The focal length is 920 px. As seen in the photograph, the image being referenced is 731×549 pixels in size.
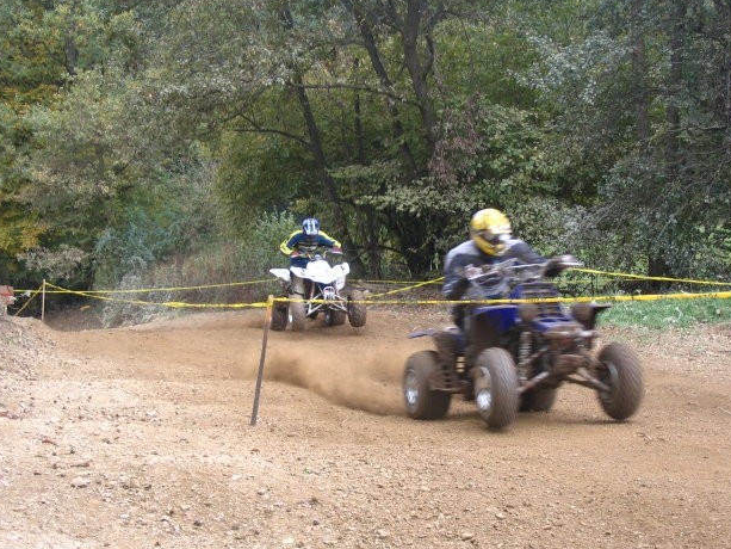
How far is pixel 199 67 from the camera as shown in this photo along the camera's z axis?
20826 mm

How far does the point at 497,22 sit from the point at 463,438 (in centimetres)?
1524

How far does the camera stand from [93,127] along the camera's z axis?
29079mm

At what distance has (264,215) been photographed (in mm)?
29809

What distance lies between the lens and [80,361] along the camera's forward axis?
1313 centimetres

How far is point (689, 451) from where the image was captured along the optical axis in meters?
7.50

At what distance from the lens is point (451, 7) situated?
21197mm

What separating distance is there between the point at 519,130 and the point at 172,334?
9752mm

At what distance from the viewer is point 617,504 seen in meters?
6.05

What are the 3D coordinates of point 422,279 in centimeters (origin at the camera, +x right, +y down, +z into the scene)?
(154, 14, 2476)

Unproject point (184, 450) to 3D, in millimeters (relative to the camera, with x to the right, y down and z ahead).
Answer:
(-1426, 1384, 7262)

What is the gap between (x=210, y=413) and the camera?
922cm

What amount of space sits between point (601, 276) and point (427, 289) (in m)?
5.48

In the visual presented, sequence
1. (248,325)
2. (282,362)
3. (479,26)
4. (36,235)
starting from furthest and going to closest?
(36,235) > (479,26) > (248,325) > (282,362)

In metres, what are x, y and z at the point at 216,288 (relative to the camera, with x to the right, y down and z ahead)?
(-3.98, 0.37, 24.64)

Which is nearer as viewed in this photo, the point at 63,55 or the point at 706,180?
the point at 706,180

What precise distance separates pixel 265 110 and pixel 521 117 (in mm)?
7614

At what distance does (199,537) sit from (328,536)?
0.78 meters

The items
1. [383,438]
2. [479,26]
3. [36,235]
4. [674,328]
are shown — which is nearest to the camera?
[383,438]

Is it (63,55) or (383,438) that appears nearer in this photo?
(383,438)

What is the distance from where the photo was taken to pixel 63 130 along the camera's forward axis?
29478mm

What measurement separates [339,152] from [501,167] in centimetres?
641

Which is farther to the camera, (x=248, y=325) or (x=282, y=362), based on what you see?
(x=248, y=325)
